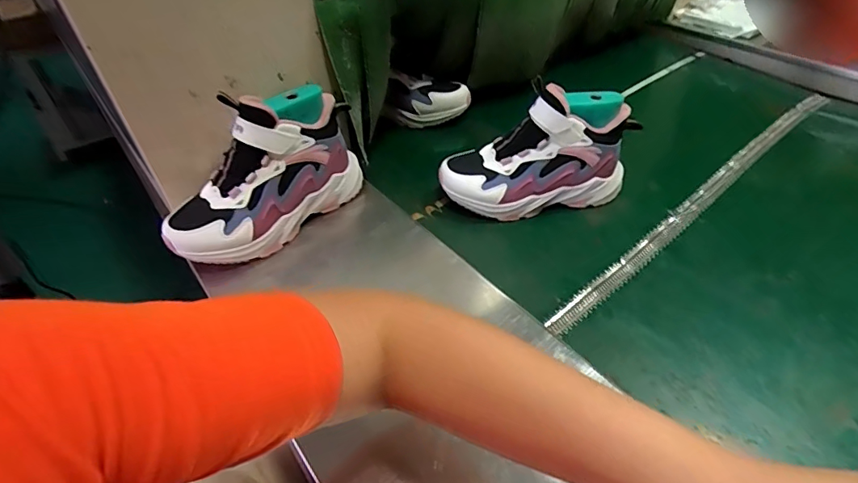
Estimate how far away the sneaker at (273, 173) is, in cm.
51.9
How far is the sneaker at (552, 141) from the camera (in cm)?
58.9
